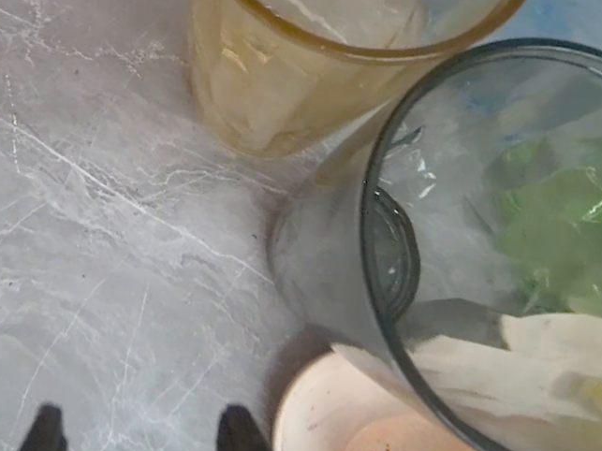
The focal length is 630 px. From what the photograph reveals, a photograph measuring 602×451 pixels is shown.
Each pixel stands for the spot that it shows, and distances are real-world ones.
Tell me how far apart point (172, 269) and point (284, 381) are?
0.059 meters

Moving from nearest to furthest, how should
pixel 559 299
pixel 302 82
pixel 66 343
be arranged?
pixel 302 82
pixel 559 299
pixel 66 343

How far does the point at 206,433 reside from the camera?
0.263m

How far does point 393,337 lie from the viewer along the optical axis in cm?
13.8

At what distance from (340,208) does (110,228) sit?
0.135 meters

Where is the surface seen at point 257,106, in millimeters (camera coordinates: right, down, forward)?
(-13, -33, 185)

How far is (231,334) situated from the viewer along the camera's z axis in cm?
26.8

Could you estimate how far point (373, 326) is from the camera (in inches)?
5.55

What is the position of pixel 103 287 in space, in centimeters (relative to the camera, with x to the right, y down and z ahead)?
(-8.1, 2.4, 25.5)

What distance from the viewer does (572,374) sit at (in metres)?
0.189

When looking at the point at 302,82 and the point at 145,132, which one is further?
the point at 145,132

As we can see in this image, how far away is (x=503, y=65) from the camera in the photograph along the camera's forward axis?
15.2 cm

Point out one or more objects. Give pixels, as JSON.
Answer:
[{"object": "smoke grey glass", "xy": [561, 254]}]

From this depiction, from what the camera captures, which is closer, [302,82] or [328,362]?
[302,82]

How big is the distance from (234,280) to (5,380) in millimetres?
98

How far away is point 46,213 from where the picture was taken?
0.250 m

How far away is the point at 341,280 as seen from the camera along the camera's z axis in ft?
0.511

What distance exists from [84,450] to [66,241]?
74 mm
